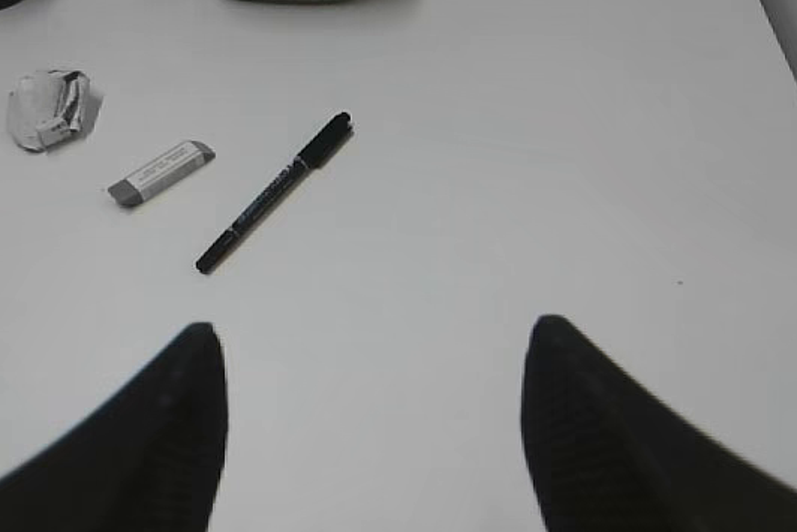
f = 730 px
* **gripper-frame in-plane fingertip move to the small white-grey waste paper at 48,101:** left by 195mm, down by 45mm
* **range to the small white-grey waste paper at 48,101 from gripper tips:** 402mm
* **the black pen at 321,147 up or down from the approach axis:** down
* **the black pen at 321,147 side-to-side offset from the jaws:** left by 29mm
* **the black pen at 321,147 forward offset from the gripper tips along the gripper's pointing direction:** 326mm
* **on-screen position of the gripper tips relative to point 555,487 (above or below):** above
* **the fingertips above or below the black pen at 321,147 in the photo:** below
